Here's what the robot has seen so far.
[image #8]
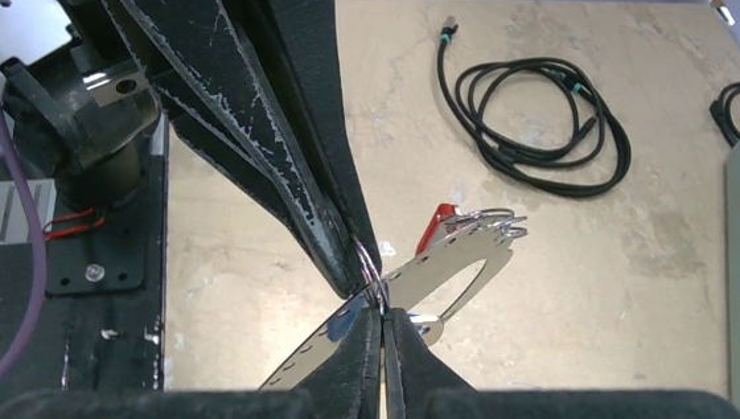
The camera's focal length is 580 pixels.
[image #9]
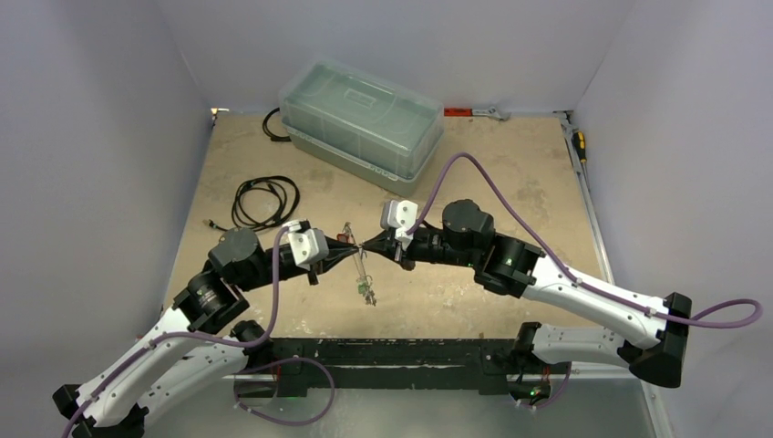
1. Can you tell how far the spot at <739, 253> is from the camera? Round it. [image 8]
In camera coordinates, the spot at <739, 253> has a depth of 51cm.
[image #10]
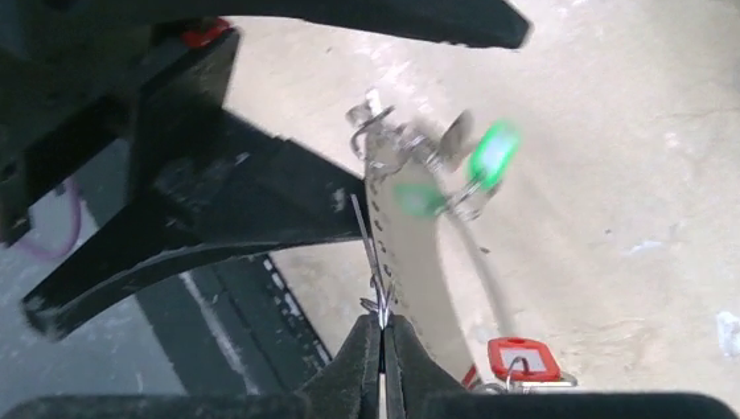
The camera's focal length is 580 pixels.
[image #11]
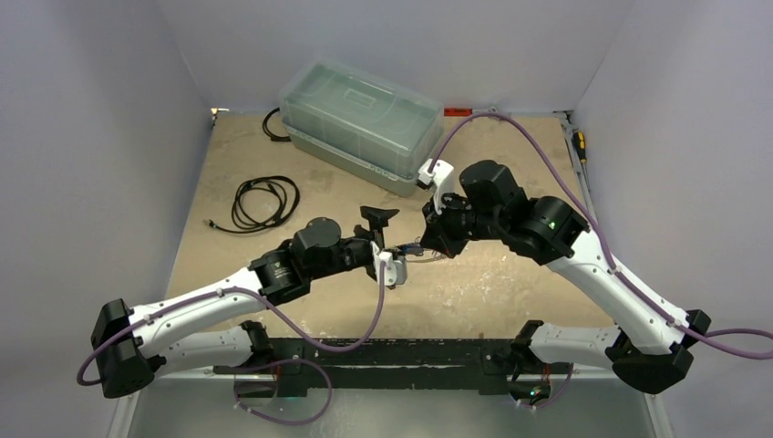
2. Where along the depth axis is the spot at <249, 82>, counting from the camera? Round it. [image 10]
The scene depth at the spot at <249, 82> is 47cm.
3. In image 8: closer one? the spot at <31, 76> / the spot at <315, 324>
Measured from the camera, the closer of the spot at <31, 76> and the spot at <315, 324> is the spot at <31, 76>.
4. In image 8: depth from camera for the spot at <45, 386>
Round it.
The spot at <45, 386> has a depth from the camera of 40cm.
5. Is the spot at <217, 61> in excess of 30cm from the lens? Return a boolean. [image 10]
False
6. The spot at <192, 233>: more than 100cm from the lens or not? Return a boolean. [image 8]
False
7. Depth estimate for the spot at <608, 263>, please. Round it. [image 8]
From the look of it, the spot at <608, 263> is 52cm from the camera.
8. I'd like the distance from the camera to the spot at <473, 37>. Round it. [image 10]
Looking through the camera, the spot at <473, 37> is about 14cm away.
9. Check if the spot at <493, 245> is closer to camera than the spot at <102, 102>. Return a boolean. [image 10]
False
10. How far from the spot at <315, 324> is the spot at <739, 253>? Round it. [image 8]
The straight-line distance between the spot at <739, 253> and the spot at <315, 324> is 39cm.
